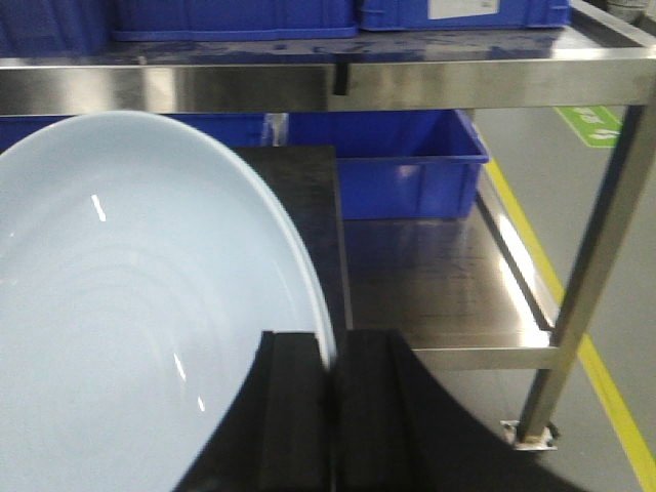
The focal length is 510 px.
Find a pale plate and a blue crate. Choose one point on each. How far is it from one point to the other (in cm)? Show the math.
Pale plate: at (151, 256), depth ≈ 17.0 cm
Blue crate: at (376, 14), depth ≈ 73.5 cm
Difference in the image plane ≈ 33.9 cm
Depth difference = 73.5 − 17.0 = 56.5 cm
Total distance = √(difference in the image plane² + depth difference²) = √(33.9² + 56.5²) = 65.9 cm
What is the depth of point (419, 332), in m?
0.92
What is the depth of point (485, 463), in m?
0.07
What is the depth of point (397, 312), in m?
0.97
